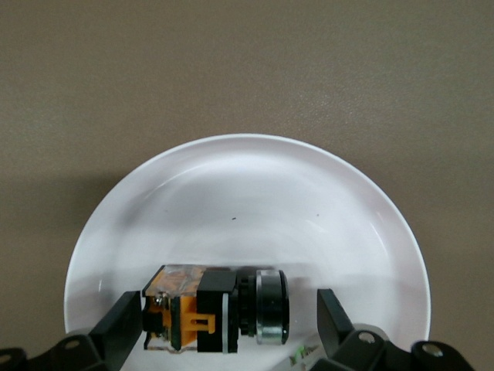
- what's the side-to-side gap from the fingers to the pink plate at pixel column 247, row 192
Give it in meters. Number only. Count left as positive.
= -0.010
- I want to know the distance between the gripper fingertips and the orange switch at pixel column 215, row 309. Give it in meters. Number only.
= 0.031
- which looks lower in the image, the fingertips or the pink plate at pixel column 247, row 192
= the fingertips
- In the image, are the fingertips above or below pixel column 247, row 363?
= above
